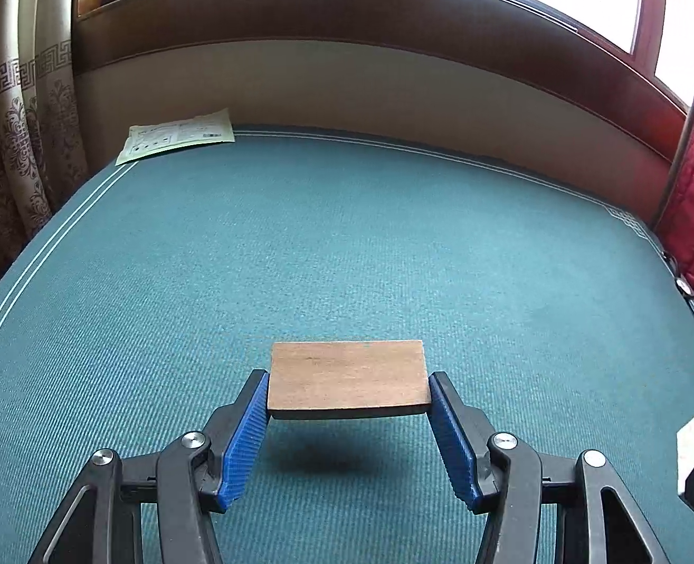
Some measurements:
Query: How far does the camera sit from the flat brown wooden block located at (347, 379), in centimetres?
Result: Approximately 11.3 cm.
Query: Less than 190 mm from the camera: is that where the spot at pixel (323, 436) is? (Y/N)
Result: Y.
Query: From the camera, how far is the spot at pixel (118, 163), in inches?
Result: Approximately 11.3 in.
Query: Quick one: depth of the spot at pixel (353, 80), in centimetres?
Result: Approximately 36.3 cm.
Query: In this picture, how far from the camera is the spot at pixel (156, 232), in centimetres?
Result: Approximately 21.2 cm.
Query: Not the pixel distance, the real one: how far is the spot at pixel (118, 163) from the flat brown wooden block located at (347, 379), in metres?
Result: Approximately 0.360 m.
